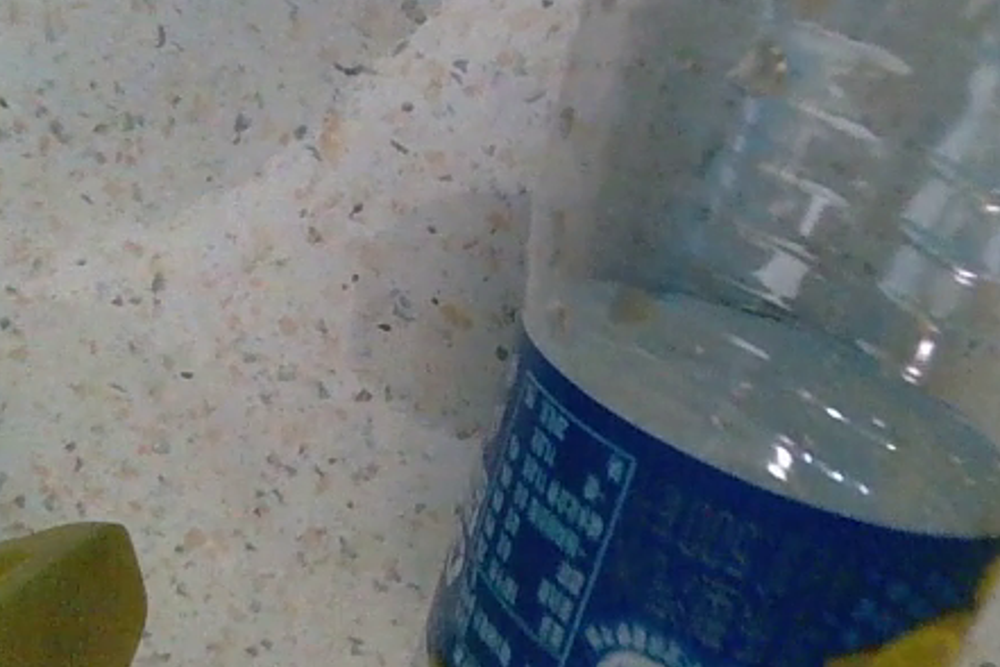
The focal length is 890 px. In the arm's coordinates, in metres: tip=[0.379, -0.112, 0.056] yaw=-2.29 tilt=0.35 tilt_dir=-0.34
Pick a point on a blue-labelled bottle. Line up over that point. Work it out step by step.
Blue-labelled bottle: at (919, 78)
Going straight down, the gripper lands at: (576, 565)
Gap right in the image ≈ 0.042 m
Gap up in the image ≈ 0.051 m
Image right, in the arm's axes = (cos(yaw), sin(yaw)) = (cos(-2.29), sin(-2.29)) = (-0.659, -0.752)
Image up, in the arm's axes = (-sin(yaw), cos(yaw)) = (0.752, -0.659)
Move = gap right × image right + gap up × image up = 0.042 × (-0.659, -0.752) + 0.051 × (0.752, -0.659) = (0.011, -0.065) m
Target = tip + move = (0.379, -0.112) + (0.011, -0.065) = (0.390, -0.177) m
Distance to move = √(0.011² + (-0.065)²) = 0.066 m
Lined up before moving (within 0.02 m)? 0.066 ≥ 0.02, so no
